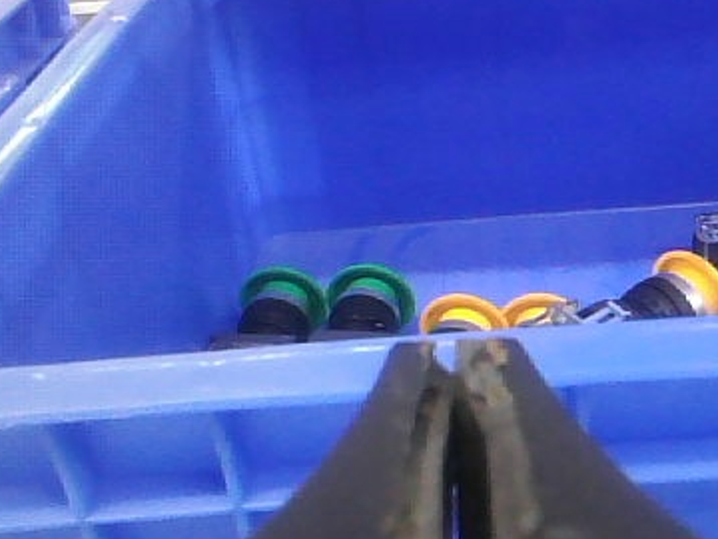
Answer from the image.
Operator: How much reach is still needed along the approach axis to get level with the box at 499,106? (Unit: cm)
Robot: 35.6
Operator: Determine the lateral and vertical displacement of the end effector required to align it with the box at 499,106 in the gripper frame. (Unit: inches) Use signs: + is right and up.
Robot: (+1.1, -2.2)
